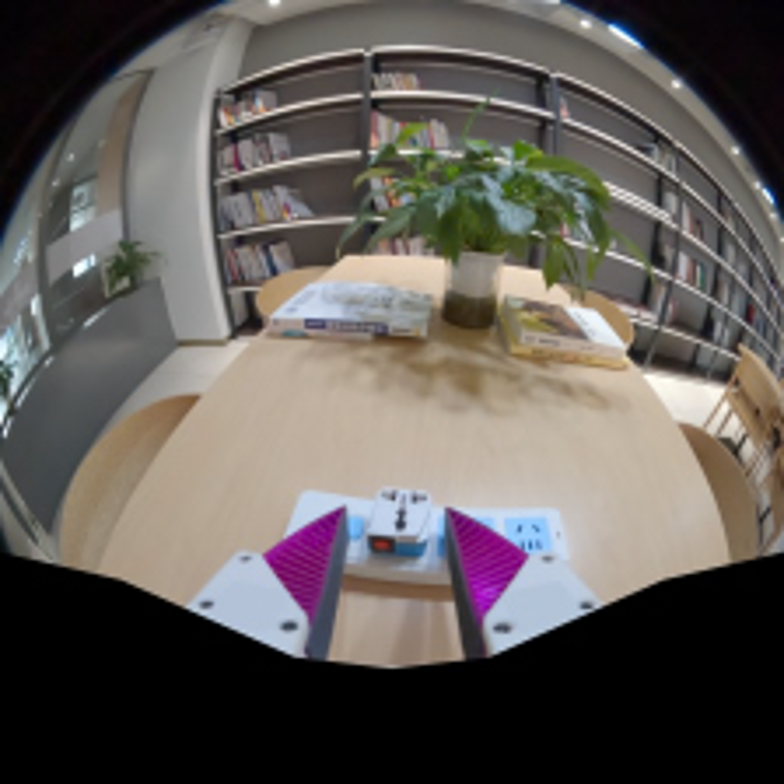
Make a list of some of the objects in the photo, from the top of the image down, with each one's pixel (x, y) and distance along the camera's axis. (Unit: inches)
1. green potted plant: [477, 204]; 11.7 in
2. book: [281, 253]; 71.5 in
3. wooden chair: [274, 292]; 29.4 in
4. wooden chair: [603, 306]; 29.6 in
5. book: [327, 306]; 19.2 in
6. book: [530, 323]; 17.0 in
7. book: [509, 337]; 17.5 in
8. white power strip: [537, 530]; 7.1 in

